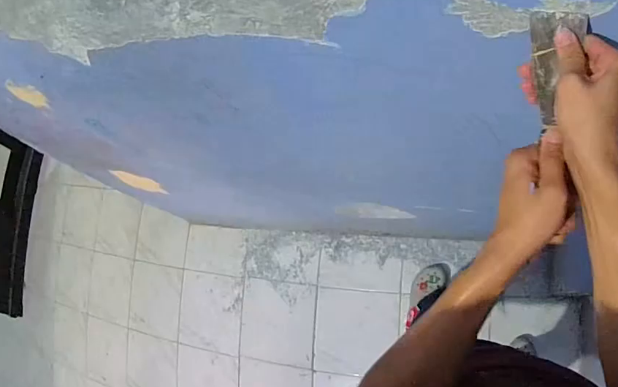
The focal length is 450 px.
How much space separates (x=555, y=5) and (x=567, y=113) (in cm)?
9.5

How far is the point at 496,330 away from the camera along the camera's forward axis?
132.6 cm

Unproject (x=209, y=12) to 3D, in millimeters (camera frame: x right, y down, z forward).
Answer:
(-111, -173, 422)

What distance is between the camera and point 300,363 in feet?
5.062

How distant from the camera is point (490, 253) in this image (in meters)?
0.366

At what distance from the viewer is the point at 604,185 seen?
0.960ft

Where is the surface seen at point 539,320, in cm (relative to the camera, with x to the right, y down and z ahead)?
(71.0, 42.5, 126.6)

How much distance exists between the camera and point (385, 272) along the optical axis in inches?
60.73

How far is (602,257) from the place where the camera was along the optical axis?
0.309 meters

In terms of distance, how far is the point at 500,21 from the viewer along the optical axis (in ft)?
1.138

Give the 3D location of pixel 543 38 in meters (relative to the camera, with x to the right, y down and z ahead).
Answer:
(0.192, -0.133, 0.326)

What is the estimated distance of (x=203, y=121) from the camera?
72.0 centimetres

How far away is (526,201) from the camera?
339 mm
